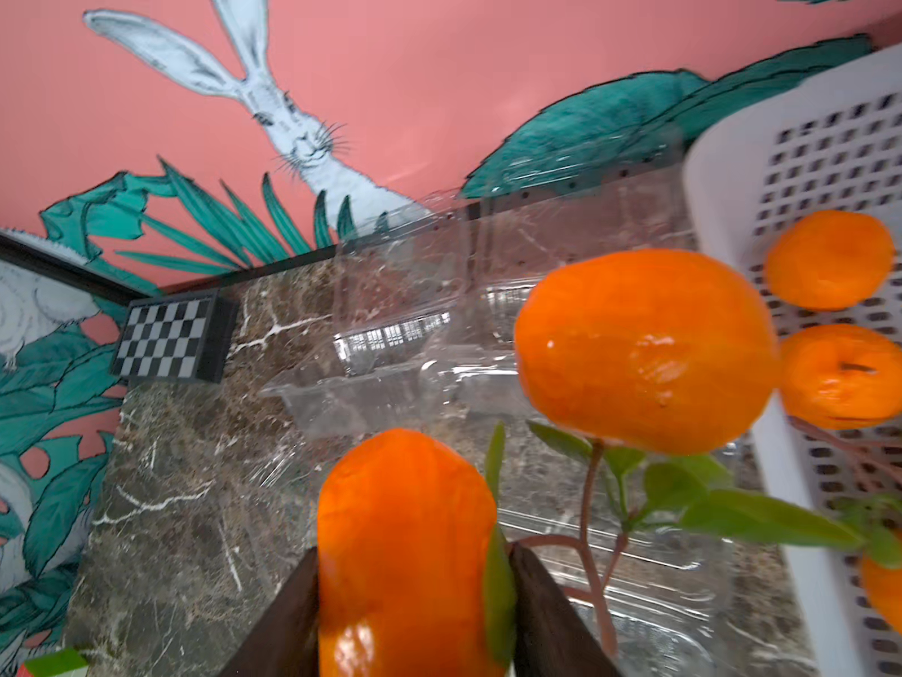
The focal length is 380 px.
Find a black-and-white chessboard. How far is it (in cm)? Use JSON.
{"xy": [178, 330], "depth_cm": 57.0}
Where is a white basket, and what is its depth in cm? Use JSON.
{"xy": [854, 144], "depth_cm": 21.6}
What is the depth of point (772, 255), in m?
0.250
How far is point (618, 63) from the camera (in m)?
0.289
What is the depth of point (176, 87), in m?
0.341
